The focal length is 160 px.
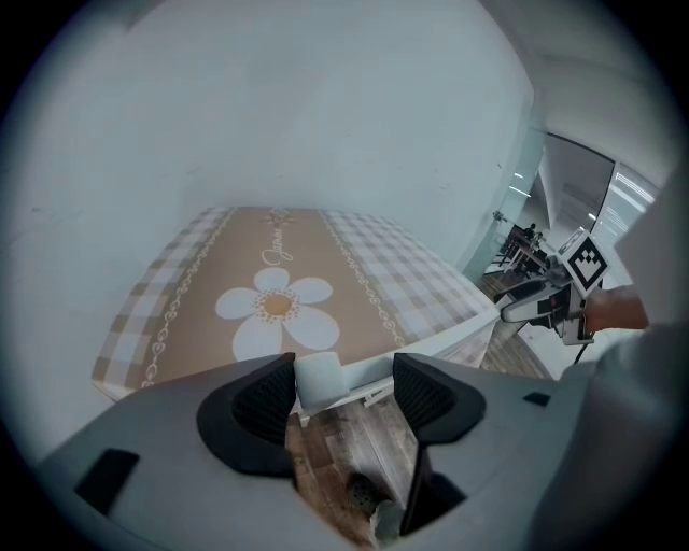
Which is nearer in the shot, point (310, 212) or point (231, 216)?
point (231, 216)

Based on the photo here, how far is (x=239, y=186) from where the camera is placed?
507mm

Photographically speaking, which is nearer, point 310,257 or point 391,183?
point 310,257

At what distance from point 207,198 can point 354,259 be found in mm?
619

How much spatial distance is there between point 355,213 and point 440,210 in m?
0.68

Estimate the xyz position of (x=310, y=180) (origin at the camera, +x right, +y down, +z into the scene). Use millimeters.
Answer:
(-145, -388, 599)

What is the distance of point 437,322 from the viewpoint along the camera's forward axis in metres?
0.26

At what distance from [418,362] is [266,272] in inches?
10.51

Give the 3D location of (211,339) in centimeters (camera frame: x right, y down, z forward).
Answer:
(-16.0, 7.6, 15.3)

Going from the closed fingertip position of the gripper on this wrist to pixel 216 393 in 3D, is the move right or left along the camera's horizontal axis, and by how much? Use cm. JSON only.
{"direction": "left", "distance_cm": 5.4}

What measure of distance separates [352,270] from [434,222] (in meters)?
0.97

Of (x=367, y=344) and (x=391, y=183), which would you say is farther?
(x=391, y=183)

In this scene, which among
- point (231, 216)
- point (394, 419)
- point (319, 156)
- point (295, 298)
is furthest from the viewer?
point (394, 419)

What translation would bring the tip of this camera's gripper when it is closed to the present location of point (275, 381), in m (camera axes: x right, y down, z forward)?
(-0.042, -0.003, -0.044)

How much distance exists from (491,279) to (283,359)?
10.571 feet

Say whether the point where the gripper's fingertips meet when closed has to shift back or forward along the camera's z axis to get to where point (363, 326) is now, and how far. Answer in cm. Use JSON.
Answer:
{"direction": "forward", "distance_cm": 11.5}

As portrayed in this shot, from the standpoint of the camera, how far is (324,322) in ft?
0.71

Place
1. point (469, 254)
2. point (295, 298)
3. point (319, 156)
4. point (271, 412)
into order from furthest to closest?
1. point (469, 254)
2. point (319, 156)
3. point (295, 298)
4. point (271, 412)

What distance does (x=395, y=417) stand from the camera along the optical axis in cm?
69.6

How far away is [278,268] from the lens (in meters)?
0.28

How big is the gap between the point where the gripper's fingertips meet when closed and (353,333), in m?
0.11

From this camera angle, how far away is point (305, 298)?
0.797 ft

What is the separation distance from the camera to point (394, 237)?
557mm

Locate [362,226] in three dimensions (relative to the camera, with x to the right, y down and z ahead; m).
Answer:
(0.057, -0.175, 0.564)

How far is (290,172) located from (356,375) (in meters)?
0.69

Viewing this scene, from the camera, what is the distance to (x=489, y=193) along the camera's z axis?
104.7cm

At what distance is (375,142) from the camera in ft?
1.93
